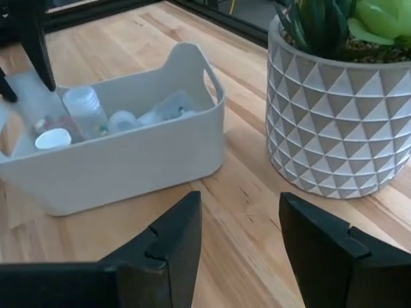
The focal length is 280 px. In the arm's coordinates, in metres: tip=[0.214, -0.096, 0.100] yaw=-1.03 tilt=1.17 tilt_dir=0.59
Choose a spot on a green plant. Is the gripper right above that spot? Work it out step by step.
Green plant: at (406, 20)
Spot straight below the gripper: (254, 302)
Error right in the image ~ 0.094 m
Error up in the image ~ 0.093 m
Image right, in the arm's axes = (cos(yaw), sin(yaw)) = (cos(-1.03), sin(-1.03)) = (0.515, -0.857)
Image up, in the arm's axes = (-sin(yaw), cos(yaw)) = (0.857, 0.515)
Move = error right * image right + error up * image up = 0.094 * (0.515, -0.857) + 0.093 * (0.857, 0.515) = (0.128, -0.033) m
New position = tip + move = (0.214, -0.096) + (0.128, -0.033) = (0.342, -0.129) m
Distance to move = sqrt(0.128**2 + (-0.033)**2) = 0.132 m
Lined up (within 0.02 m)? 0.132 >= 0.02, so no
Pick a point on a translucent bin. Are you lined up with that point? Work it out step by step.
Translucent bin: at (111, 149)
Spot straight below the gripper: (254, 302)
Error right in the image ~ -0.096 m
Error up in the image ~ 0.085 m
Image right, in the arm's axes = (cos(yaw), sin(yaw)) = (cos(-1.03), sin(-1.03)) = (0.515, -0.857)
Image up, in the arm's axes = (-sin(yaw), cos(yaw)) = (0.857, 0.515)
Move = error right * image right + error up * image up = -0.096 * (0.515, -0.857) + 0.085 * (0.857, 0.515) = (0.023, 0.126) m
New position = tip + move = (0.214, -0.096) + (0.023, 0.126) = (0.237, 0.030) m
Distance to move = sqrt(0.023**2 + 0.126**2) = 0.128 m
Lined up (within 0.02 m)? 0.128 >= 0.02, so no
